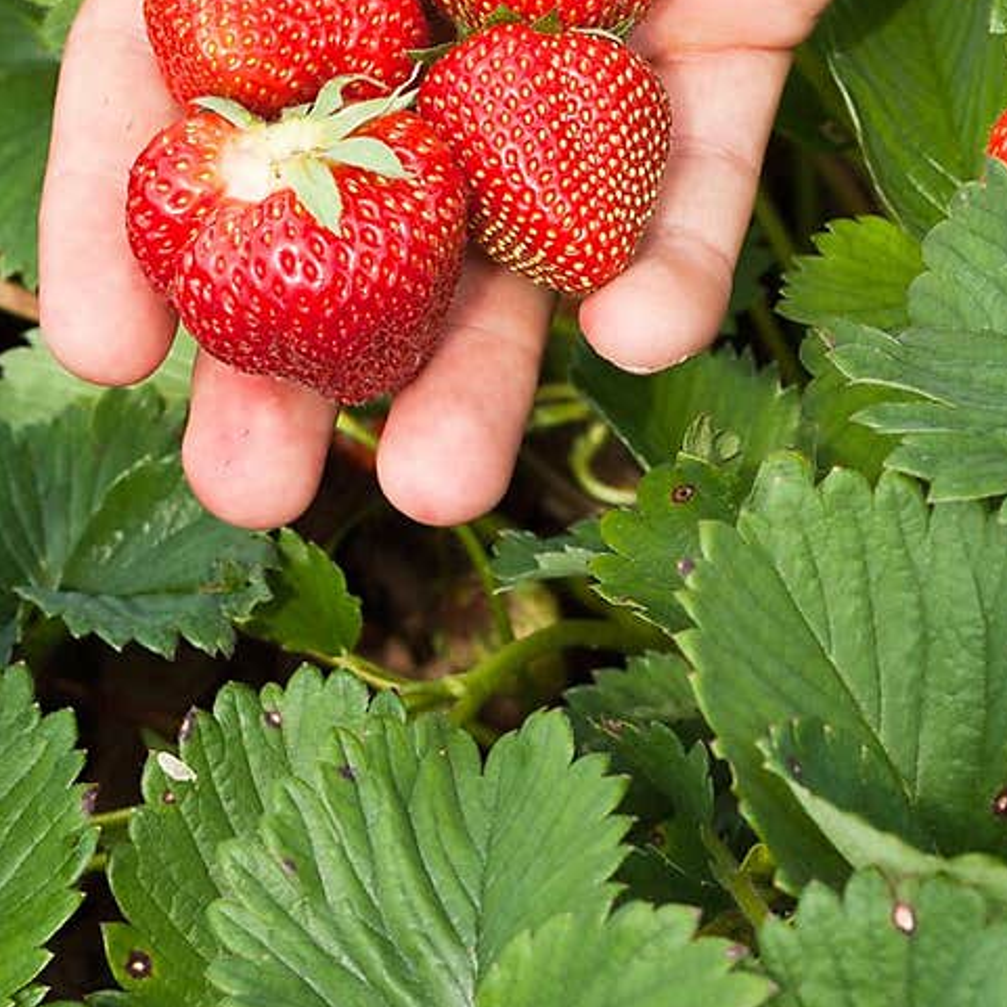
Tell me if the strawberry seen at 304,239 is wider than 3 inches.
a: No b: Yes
a

